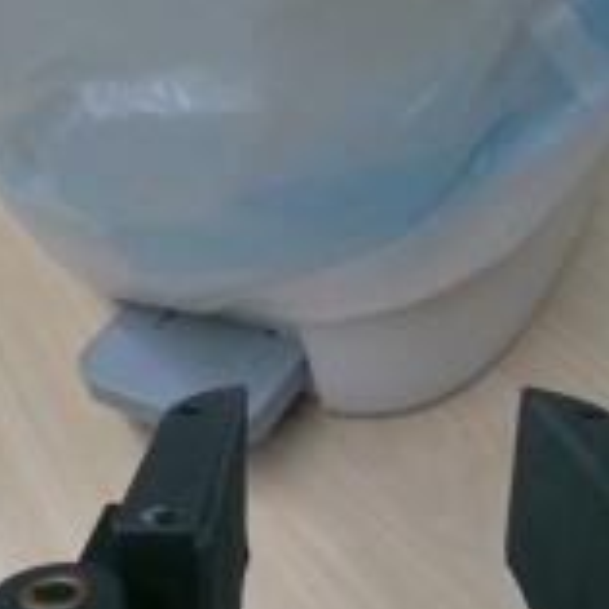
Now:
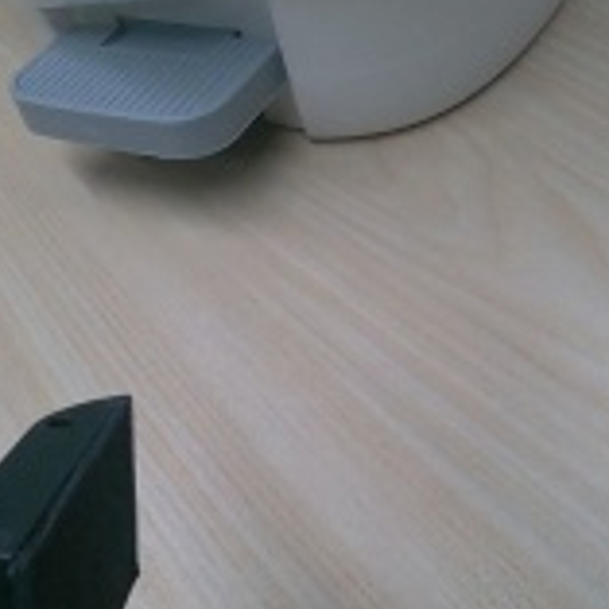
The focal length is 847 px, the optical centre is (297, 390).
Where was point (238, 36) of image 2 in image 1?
[273, 335]
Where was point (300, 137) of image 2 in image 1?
[319, 408]
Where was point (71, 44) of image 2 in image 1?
[130, 321]
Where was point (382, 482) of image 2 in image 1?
out of view
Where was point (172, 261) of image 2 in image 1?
hidden
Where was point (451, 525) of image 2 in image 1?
out of view
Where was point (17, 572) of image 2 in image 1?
on the gripper
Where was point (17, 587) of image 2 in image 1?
on the gripper
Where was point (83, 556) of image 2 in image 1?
on the gripper
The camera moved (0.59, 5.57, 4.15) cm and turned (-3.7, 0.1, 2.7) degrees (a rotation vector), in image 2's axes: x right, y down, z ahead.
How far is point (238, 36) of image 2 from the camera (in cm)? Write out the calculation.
Match in image 1: (273, 335)
Lens distortion: small
Corrected for the turn = (273, 335) rotated by (3.7, -0.1, -2.7) degrees = (267, 281)
Parallax in y = 281 - 36 = 245 px
Pixels from centre = 281 - 390 = -109 px
Depth = (focal length × move down - pixels from centre × move ahead) / parallax = (847 × 5.57 - (-109) × 4.15) / 245 = (4717.79 - (-452.35)) / 245 = 5170.14 / 245 = 21.1 cm
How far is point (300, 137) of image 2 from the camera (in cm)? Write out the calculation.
Match in image 1: (319, 408)
Lens distortion: small
Corrected for the turn = (319, 408) rotated by (3.7, -0.1, -2.7) degrees = (317, 352)
Parallax in y = 352 - 137 = 215 px
Pixels from centre = 352 - 390 = -38 px
Depth = (focal length × move down - pixels from centre × move ahead) / parallax = (847 × 5.57 - (-38) × 4.15) / 215 = (4717.79 - (-157.7)) / 215 = 4875.49 / 215 = 22.7 cm
